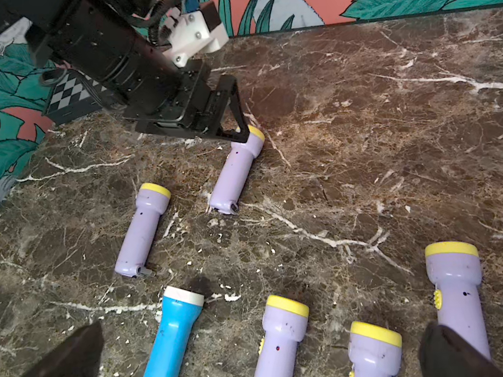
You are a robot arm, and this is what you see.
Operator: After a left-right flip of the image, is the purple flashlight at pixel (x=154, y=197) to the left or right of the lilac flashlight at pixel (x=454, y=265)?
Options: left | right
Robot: right
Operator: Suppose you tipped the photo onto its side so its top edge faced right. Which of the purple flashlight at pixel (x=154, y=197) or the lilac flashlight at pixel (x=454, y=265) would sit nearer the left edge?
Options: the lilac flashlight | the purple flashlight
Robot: the lilac flashlight
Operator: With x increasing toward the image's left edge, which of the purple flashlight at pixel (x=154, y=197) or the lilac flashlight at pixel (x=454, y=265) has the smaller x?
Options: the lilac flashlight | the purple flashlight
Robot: the lilac flashlight
